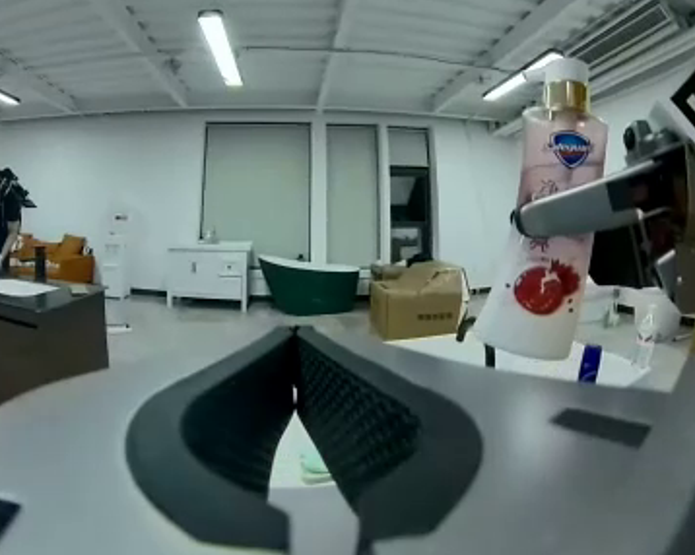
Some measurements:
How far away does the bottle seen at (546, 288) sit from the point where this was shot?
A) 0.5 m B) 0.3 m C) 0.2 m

C) 0.2 m

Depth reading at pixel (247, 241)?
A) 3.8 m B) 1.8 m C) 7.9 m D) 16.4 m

A) 3.8 m

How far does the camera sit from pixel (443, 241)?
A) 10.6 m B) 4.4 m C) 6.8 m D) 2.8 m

B) 4.4 m

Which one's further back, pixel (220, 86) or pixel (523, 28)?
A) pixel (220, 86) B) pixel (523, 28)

A) pixel (220, 86)

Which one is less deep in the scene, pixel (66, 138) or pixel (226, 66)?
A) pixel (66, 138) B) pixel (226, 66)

B) pixel (226, 66)

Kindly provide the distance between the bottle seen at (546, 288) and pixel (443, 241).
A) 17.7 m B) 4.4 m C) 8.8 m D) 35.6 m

B) 4.4 m

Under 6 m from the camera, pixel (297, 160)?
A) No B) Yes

B) Yes

